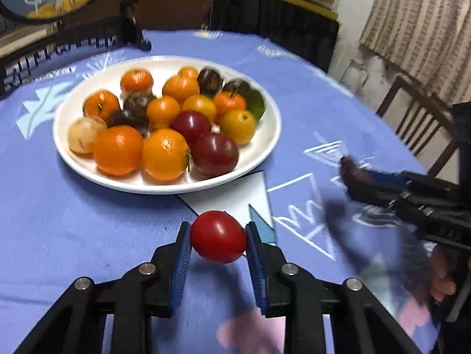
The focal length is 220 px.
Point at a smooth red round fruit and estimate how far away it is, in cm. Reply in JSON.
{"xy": [217, 236], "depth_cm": 10.7}
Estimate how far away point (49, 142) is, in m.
0.198
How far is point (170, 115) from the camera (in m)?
0.207
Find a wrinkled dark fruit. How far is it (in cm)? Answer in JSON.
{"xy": [209, 81], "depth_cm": 26.1}
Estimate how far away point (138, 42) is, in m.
0.428
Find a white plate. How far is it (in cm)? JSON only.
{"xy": [163, 68], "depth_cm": 30.0}
